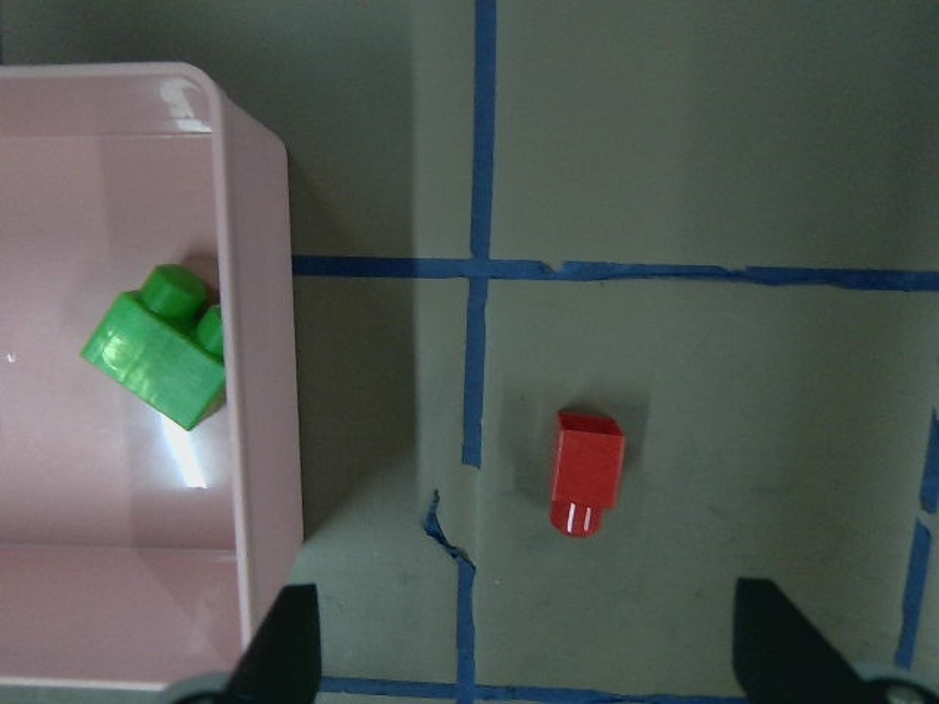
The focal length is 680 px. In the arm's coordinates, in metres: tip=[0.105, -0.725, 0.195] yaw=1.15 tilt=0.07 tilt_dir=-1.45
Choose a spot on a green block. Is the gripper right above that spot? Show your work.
Green block: pixel (154, 345)
Going straight down, the gripper lands at: (518, 417)
Offset right in the picture ≈ -0.168 m
Offset up in the picture ≈ 0.044 m
Picture right, in the arm's axes = (cos(yaw), sin(yaw)) = (cos(1.15), sin(1.15)) = (0.408, 0.913)
Picture up, in the arm's axes = (-sin(yaw), cos(yaw)) = (-0.913, 0.408)
Move = offset right × picture right + offset up × picture up = -0.168 × (0.408, 0.913) + 0.044 × (-0.913, 0.408) = (-0.109, -0.135) m
New position = tip + move = (0.105, -0.725) + (-0.109, -0.135) = (-0.004, -0.860) m
Length of the move = √((-0.109)² + (-0.135)²) = 0.174 m
Lined up (within 0.02 m)? 0.174 ≥ 0.02, so no
